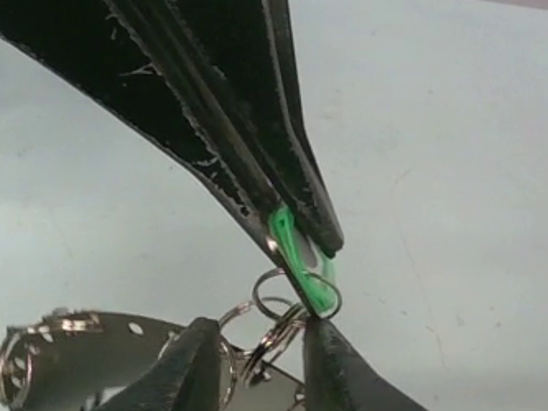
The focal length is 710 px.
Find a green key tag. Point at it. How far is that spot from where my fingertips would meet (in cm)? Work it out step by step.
Where the fingertips would meet: at (261, 332), depth: about 14.9 cm
Green key tag: at (313, 268), depth: about 14.6 cm
Ahead = object depth - fingertip depth = 14.6 - 14.9 = -0.3 cm
Right of the fingertips: about 1.1 cm
Down from the fingertips: about -1.3 cm
Straight-line distance = sqrt(ahead^2 + right^2 + down^2) = sqrt((-0.3)^2 + 1.1^2 + (-1.3)^2) = 1.7 cm
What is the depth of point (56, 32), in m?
0.11
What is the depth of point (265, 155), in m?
0.13
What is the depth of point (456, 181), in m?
0.54
